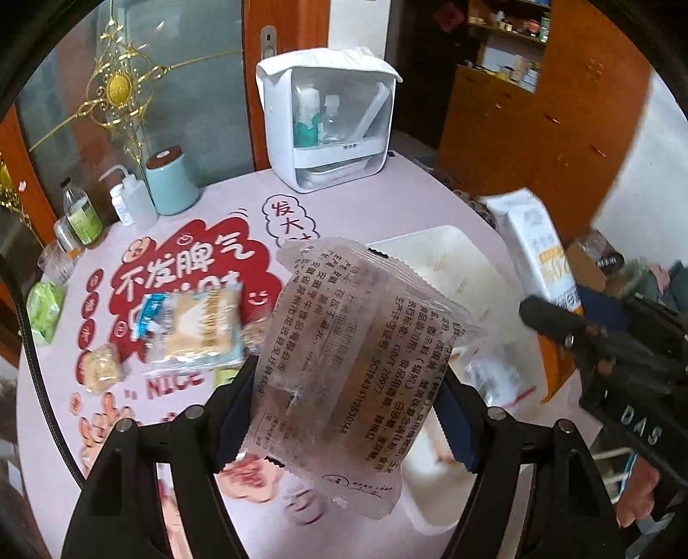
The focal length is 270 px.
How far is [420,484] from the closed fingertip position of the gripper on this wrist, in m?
0.225

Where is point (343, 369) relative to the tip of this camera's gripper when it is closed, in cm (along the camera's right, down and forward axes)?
(0.1, -0.7, -3.7)

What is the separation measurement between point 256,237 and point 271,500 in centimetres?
41.1

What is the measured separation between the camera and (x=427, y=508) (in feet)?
0.692

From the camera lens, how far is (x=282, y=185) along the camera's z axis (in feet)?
1.830

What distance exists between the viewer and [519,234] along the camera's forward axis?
4.88 inches

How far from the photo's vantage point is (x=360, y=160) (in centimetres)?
53.4

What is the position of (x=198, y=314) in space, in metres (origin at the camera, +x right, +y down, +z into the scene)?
(-0.186, 0.030, 0.307)

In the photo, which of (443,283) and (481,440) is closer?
(481,440)

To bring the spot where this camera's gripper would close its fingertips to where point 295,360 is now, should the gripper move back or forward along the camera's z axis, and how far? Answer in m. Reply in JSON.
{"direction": "back", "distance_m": 0.034}

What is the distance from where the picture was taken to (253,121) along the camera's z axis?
51.3cm

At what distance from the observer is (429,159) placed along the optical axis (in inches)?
90.49

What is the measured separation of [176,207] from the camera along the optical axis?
479 mm

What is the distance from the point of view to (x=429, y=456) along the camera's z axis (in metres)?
0.251

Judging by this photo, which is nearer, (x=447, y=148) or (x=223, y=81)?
(x=223, y=81)

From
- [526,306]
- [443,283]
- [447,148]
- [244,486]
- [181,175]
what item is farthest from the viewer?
[447,148]

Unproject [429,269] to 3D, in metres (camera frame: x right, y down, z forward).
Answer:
(0.141, -0.036, 0.411)

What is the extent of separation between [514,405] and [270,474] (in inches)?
11.42

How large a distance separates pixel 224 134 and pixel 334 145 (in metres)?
0.300

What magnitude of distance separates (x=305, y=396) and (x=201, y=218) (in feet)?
1.698

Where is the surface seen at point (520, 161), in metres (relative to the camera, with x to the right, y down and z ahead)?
(1.190, -0.863, 1.304)

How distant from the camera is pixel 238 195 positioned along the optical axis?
0.532 metres

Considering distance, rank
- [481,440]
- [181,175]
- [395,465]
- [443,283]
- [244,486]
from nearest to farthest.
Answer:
1. [481,440]
2. [395,465]
3. [244,486]
4. [443,283]
5. [181,175]

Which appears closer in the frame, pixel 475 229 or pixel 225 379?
pixel 225 379

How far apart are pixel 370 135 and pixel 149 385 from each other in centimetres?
61.0

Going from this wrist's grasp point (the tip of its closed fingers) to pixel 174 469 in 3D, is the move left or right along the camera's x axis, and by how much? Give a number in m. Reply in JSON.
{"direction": "left", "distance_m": 0.043}

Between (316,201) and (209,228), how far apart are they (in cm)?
22.5
